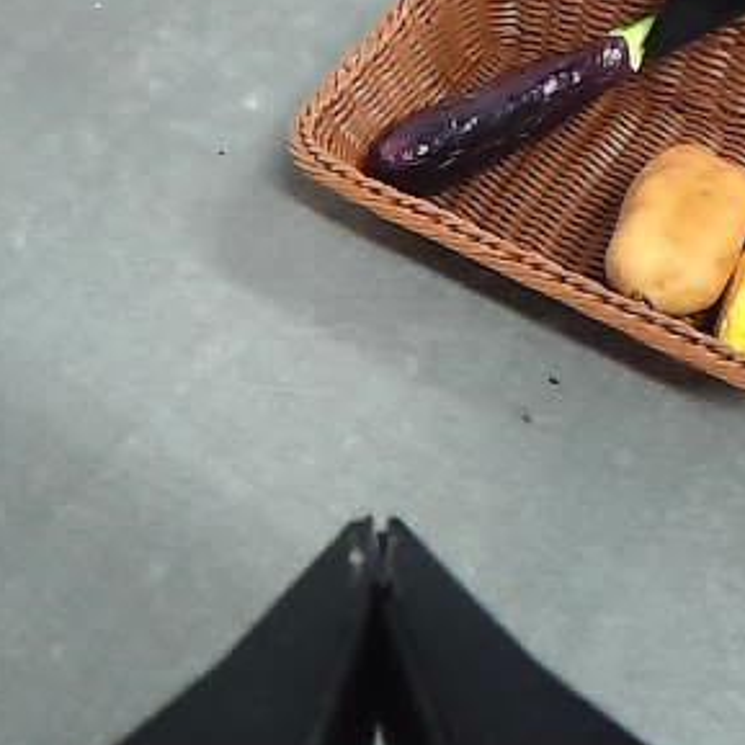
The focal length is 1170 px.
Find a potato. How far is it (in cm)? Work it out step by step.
Pixel: (684, 215)
Opposite edges: (622, 204), (739, 251)
Apparent size = sqrt((739 - 622)^2 + (251 - 204)^2) = 126 px
Real size ≈ 6.0 cm
Depth = focal length * real size / apparent size = 1170 * 6.0 / 126 = 55.7 cm
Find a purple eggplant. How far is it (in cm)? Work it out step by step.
Pixel: (439, 145)
Opposite edges: (369, 174), (640, 60)
Apparent size = sqrt((640 - 369)^2 + (174 - 60)^2) = 294 px
Real size ≈ 15.4 cm
Depth = focal length * real size / apparent size = 1170 * 15.4 / 294 = 61.3 cm
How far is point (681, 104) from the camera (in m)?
0.643
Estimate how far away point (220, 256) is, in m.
0.636
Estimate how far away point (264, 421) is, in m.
0.576
